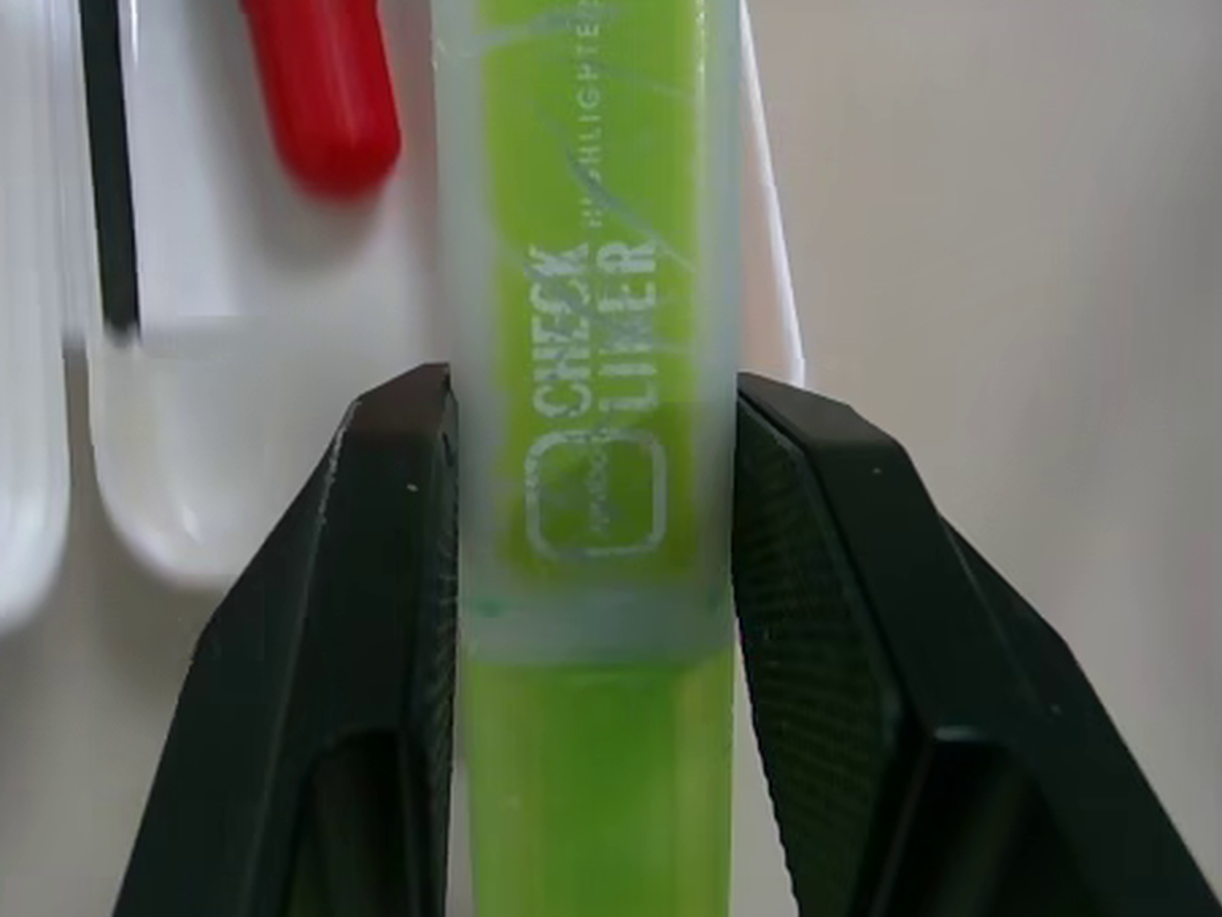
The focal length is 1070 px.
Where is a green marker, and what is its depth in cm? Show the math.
Pixel: (584, 343)
Endpoints: (456, 339), (734, 332)
Span in the image = sqrt((734 - 456)^2 + (339 - 332)^2) = 278 px
True span: about 2.3 cm
Distance from the camera = focal length * true span / span in the image = 1070 * 2.3 / 278 = 8.9 cm
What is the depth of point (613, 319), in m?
0.088
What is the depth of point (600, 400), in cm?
8.9
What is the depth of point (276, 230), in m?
0.143
